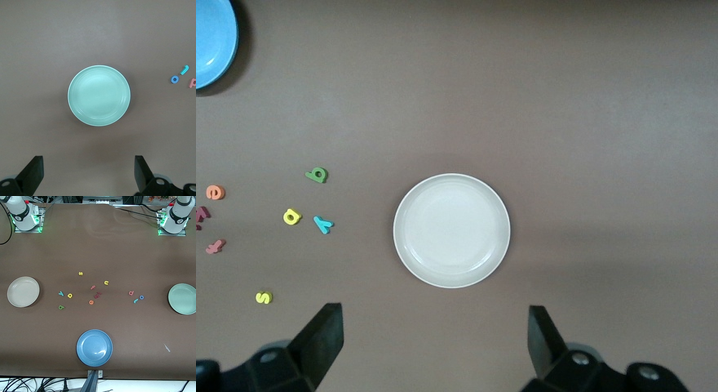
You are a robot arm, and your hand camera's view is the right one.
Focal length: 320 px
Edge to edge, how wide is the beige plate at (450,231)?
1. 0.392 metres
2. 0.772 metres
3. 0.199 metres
3
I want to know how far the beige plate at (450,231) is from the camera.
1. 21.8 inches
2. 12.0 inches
1
